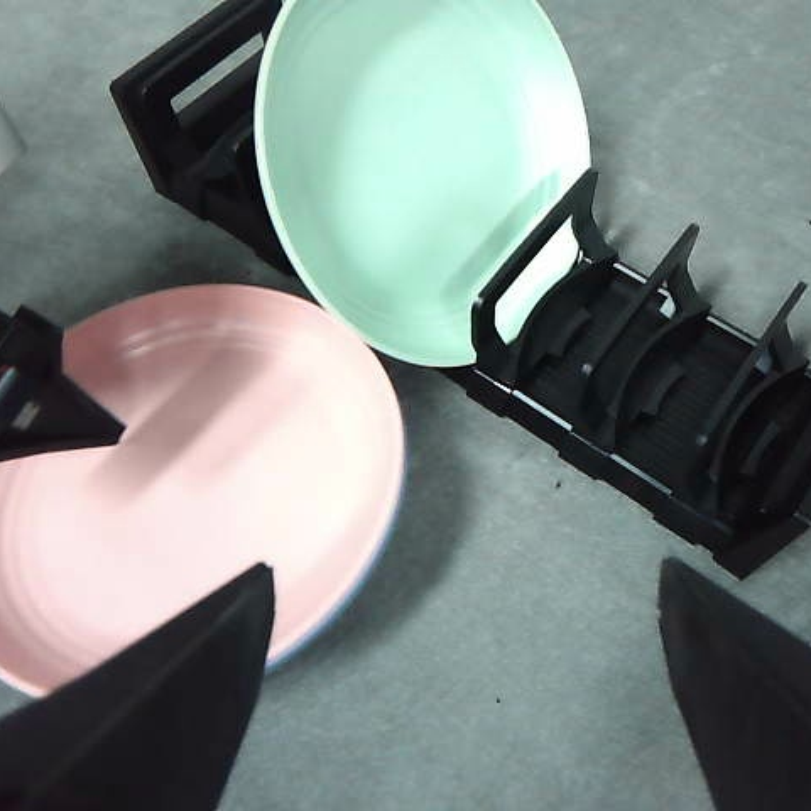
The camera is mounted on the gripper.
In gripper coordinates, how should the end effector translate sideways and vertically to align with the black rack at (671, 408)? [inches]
4.2 right, then 3.0 down
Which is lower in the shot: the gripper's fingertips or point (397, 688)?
point (397, 688)
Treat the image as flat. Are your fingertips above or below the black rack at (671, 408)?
below
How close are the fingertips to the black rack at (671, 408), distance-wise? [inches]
11.7
